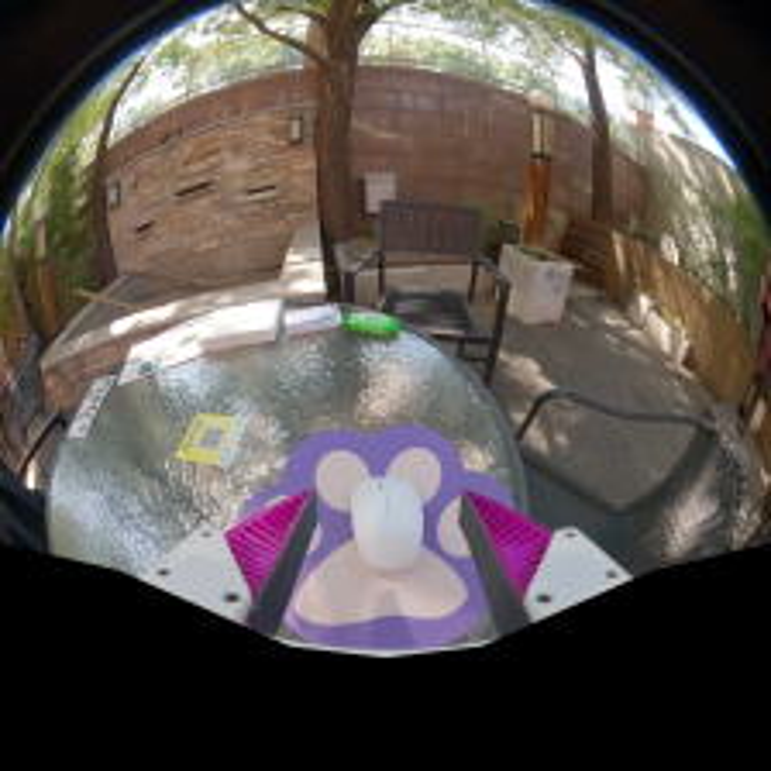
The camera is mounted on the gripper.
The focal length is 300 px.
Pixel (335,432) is 0 mm above the table.
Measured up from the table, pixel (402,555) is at 32 mm.
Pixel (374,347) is 0 mm above the table.
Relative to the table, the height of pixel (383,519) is 50 mm.
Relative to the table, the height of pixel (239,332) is 25 mm.
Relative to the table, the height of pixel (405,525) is 48 mm.
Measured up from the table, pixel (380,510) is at 50 mm.
